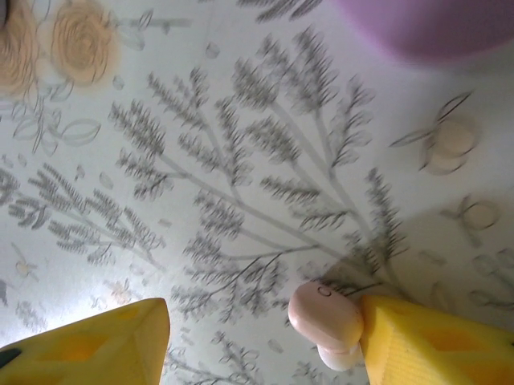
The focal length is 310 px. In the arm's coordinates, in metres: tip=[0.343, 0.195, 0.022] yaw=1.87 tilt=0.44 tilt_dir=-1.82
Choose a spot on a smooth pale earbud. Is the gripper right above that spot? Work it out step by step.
Smooth pale earbud: at (324, 316)
Where the gripper would land: (275, 293)
Error right in the picture ≈ 0.018 m
Error up in the picture ≈ 0.002 m
Picture right, in the arm's axes = (cos(yaw), sin(yaw)) = (cos(1.87), sin(1.87)) = (-0.295, 0.956)
Picture up, in the arm's axes = (-sin(yaw), cos(yaw)) = (-0.956, -0.295)
Move = error right × picture right + error up × picture up = 0.018 × (-0.295, 0.956) + 0.002 × (-0.956, -0.295) = (-0.007, 0.017) m
Target = tip + move = (0.343, 0.195) + (-0.007, 0.017) = (0.336, 0.212) m
Distance to move = √((-0.007)² + 0.017²) = 0.018 m
Lined up (within 0.02 m)? 0.018 < 0.02, so yes
